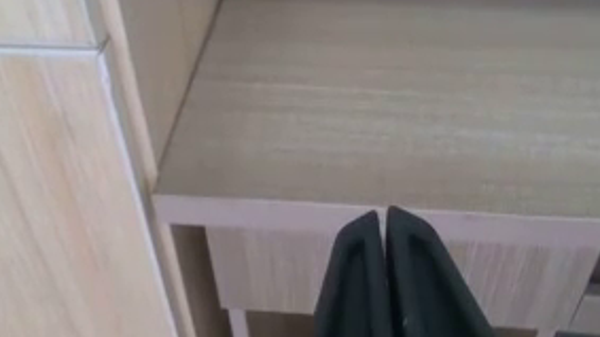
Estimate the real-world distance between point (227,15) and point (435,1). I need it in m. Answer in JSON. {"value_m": 0.188}
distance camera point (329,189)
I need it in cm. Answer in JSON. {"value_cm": 48.2}
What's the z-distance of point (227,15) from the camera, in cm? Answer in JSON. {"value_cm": 63.8}
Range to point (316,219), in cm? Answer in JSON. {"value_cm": 47.7}
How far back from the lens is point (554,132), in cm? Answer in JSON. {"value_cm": 52.4}
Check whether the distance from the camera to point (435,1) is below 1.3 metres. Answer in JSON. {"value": true}
